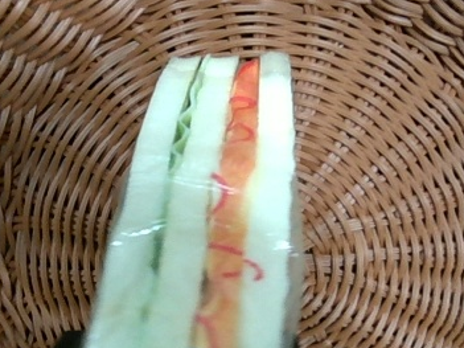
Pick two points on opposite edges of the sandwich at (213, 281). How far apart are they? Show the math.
Real size ~ 5.6 cm
Edge pixels: (103, 269), (299, 291)
Apparent size = sqrt((299 - 103)**2 + (291 - 269)**2) = 197 px
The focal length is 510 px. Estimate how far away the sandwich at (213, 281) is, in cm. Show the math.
Depth = focal length * real size / apparent size = 510 * 5.6 / 197 = 14.5 cm
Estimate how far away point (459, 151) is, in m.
0.211
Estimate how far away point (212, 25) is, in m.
0.207
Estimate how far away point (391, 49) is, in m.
0.207
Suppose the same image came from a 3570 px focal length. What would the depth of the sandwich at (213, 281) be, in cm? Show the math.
Depth = focal length * real size / apparent size = 3570 * 5.6 / 197 = 101.5 cm
